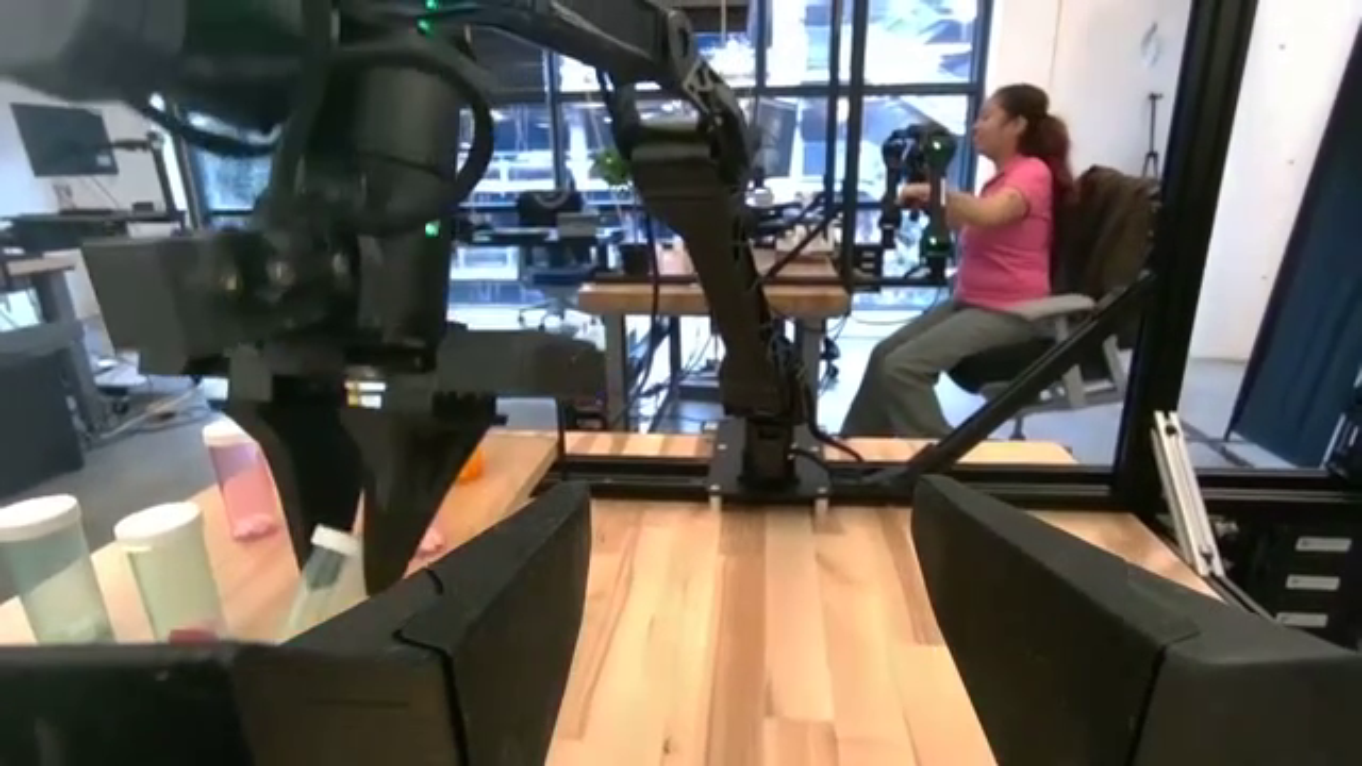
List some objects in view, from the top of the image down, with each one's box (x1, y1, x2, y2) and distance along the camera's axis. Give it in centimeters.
1. computer monitor: [11, 104, 117, 177]; 318.4 cm
2. black office chair: [515, 189, 594, 330]; 421.7 cm
3. wooden desk: [96, 432, 1205, 766]; 51.0 cm
4. clear bottle with white cap: [0, 496, 115, 643]; 26.2 cm
5. clear bottle with white cap: [115, 502, 226, 640]; 25.3 cm

